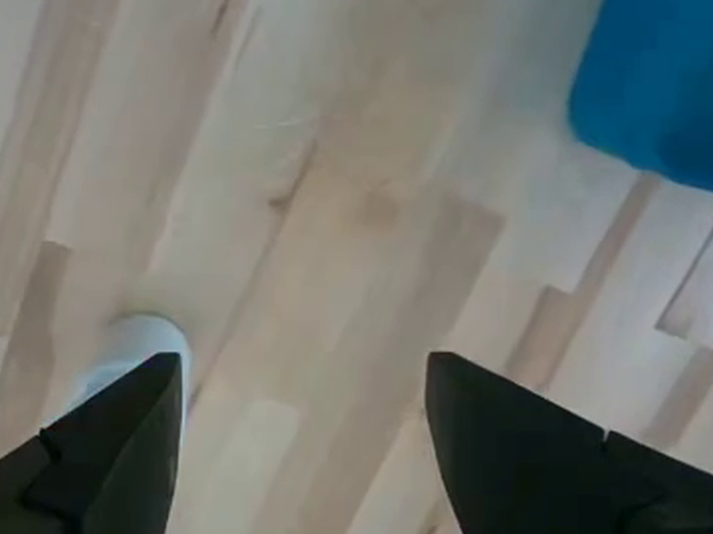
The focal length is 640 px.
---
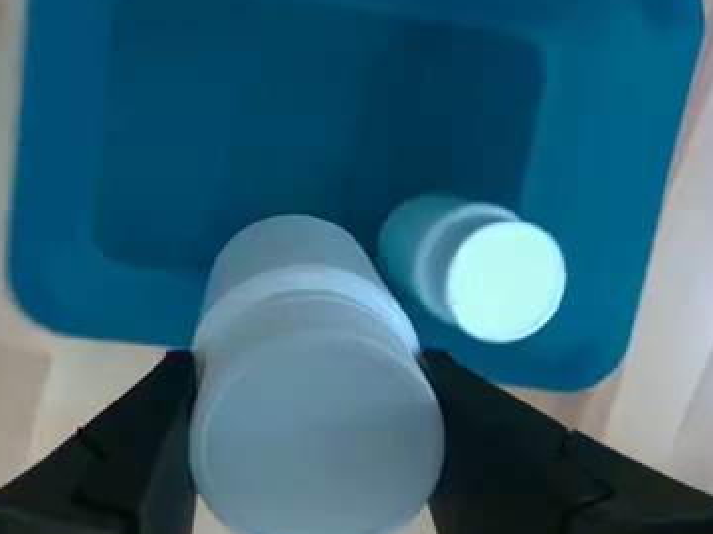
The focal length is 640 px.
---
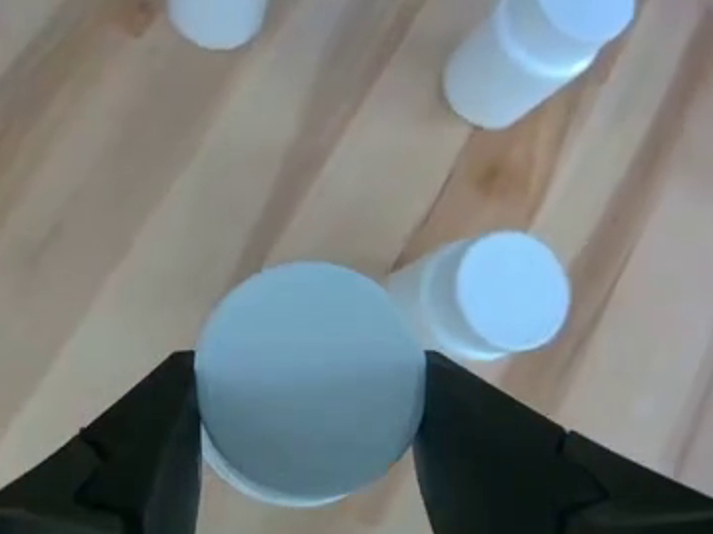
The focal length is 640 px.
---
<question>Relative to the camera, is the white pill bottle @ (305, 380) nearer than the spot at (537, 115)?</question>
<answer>Yes.</answer>
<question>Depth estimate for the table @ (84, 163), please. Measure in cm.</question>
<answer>It's 23.5 centimeters away.</answer>
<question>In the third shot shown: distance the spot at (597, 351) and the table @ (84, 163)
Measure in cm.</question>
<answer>Roughly 22.1 centimeters in a straight line.</answer>
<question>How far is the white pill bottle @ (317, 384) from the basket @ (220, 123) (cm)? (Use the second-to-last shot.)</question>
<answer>I get 17.5 centimeters.</answer>
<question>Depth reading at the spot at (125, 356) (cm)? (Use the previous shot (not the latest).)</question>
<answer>24.4 centimeters or so.</answer>
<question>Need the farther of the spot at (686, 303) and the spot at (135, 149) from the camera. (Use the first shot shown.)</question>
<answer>The farther one is the spot at (686, 303).</answer>
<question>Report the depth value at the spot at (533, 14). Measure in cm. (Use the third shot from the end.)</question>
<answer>Looks like 27.0 centimeters.</answer>
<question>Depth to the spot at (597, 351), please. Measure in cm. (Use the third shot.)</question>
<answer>Roughly 28.4 centimeters from the viewpoint.</answer>
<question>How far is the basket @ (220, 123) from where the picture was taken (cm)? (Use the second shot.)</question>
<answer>The depth is 23.9 centimeters.</answer>
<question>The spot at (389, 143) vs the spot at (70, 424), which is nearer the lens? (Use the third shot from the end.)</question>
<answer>The spot at (70, 424) is the nearer one.</answer>
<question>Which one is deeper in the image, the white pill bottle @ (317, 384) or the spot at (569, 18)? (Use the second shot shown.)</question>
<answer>The spot at (569, 18) sits farther back.</answer>
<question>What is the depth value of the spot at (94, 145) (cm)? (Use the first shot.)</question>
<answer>It's roughly 24.5 centimeters from the lens.</answer>
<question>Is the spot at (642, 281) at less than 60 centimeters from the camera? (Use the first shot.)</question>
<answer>Yes.</answer>
